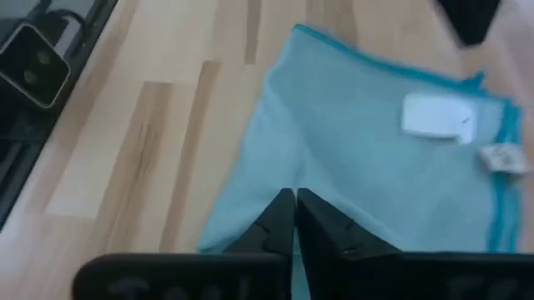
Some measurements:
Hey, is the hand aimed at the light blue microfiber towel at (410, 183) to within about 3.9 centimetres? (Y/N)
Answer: N.
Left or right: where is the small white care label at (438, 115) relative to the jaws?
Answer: Right.
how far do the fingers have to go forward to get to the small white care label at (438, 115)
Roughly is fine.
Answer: 11 centimetres.
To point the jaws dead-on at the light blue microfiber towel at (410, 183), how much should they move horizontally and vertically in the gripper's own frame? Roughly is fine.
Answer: 8 centimetres to the right, 3 centimetres down.
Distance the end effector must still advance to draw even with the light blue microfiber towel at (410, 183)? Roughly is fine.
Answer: 7 centimetres.
